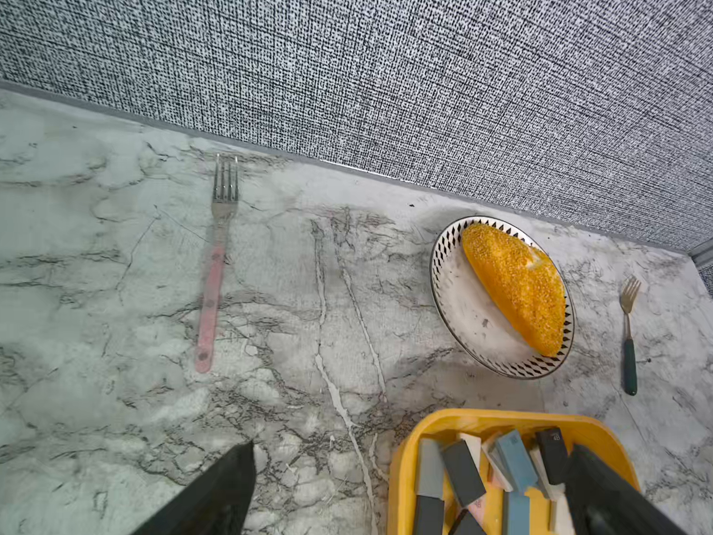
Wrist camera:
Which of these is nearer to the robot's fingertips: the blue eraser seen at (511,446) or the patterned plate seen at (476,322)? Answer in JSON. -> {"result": "blue eraser"}
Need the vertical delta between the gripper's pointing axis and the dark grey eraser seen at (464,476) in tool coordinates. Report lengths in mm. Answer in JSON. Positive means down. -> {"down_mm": 180}
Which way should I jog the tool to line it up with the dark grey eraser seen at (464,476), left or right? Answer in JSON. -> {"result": "right"}
